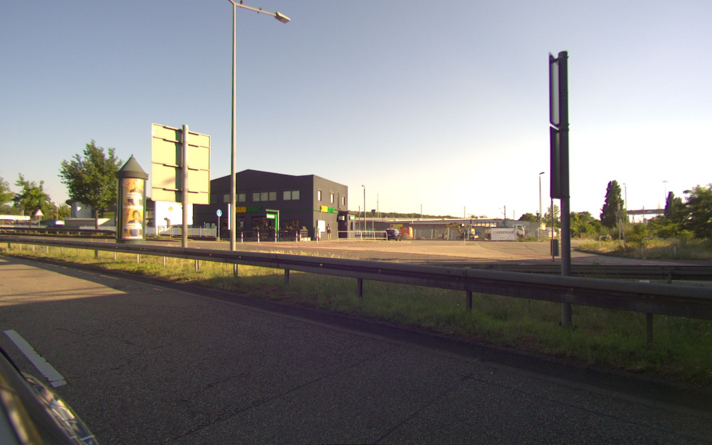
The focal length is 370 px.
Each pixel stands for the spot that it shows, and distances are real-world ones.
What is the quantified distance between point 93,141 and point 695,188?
67.1m

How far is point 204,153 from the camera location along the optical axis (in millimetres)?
16450

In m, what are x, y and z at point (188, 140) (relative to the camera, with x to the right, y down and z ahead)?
(-6.99, -3.37, 15.94)

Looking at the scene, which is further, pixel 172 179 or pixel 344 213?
pixel 344 213

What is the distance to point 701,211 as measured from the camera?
134 ft

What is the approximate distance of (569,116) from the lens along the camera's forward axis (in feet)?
15.6

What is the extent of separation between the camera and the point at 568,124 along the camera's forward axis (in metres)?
4.73

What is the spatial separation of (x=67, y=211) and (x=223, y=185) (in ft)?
162

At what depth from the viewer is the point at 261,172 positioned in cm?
4496

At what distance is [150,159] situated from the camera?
575 inches

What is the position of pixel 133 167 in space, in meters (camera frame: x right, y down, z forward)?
(-12.68, -3.04, 21.65)

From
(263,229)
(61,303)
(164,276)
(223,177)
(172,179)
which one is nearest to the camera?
(61,303)

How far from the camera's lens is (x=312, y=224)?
4213cm

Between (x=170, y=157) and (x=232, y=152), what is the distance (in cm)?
364

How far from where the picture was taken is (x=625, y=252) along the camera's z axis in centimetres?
2223

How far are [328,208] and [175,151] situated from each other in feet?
101

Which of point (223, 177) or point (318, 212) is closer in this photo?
point (318, 212)

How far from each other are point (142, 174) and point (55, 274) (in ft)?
35.3

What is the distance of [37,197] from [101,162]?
1249 centimetres

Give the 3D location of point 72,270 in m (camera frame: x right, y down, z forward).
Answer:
(-9.95, 1.70, 13.25)

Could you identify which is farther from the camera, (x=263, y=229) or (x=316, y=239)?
(x=263, y=229)

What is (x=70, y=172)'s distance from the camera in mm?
38158

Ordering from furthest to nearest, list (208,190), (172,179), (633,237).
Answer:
1. (633,237)
2. (208,190)
3. (172,179)
